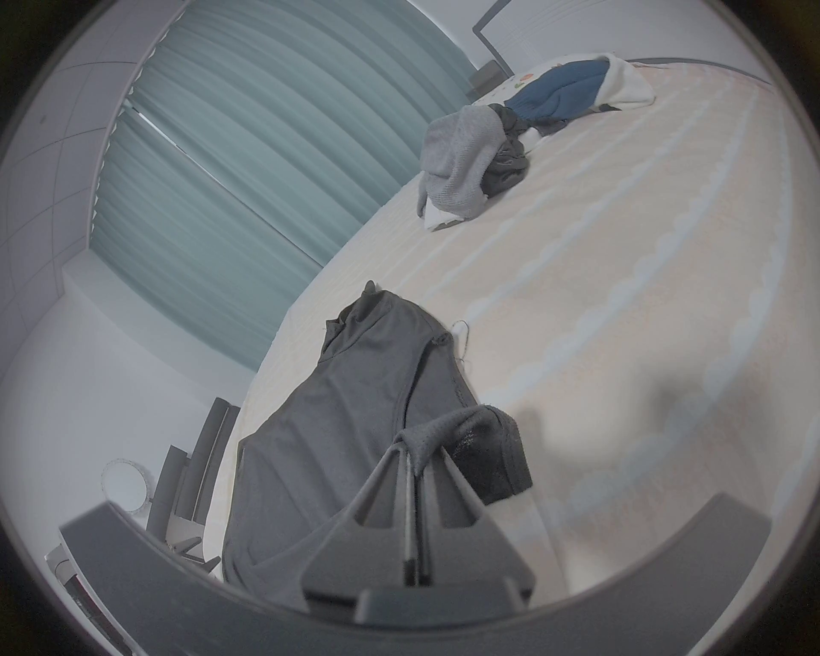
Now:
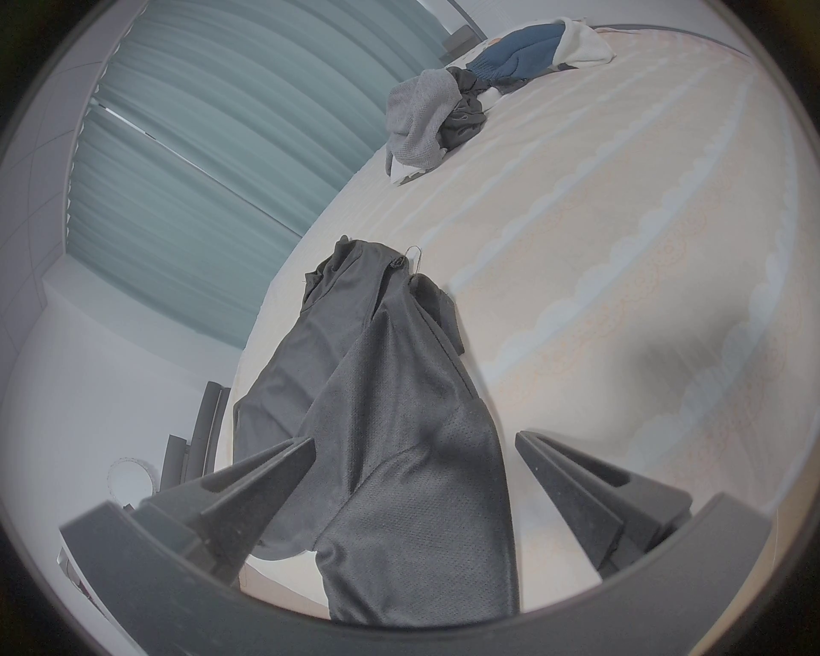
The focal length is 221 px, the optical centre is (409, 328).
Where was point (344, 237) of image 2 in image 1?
[370, 284]
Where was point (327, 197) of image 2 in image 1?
[350, 228]
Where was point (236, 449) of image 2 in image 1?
[237, 487]
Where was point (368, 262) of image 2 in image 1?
[400, 323]
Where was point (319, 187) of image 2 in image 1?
[342, 218]
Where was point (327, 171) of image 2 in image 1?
[351, 202]
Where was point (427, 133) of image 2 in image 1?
[470, 178]
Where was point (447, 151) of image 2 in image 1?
[489, 198]
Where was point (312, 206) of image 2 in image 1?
[335, 237]
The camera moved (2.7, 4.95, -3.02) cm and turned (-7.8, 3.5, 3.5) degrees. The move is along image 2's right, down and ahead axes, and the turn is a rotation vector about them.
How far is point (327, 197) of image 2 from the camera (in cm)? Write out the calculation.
Same point in image 1: (350, 228)
Lens distortion: too large to triangulate
Estimated depth ≈ 133.1 cm
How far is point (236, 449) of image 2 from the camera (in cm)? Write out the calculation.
Same point in image 1: (237, 487)
Lens distortion: too large to triangulate
Estimated depth ≈ 39.5 cm
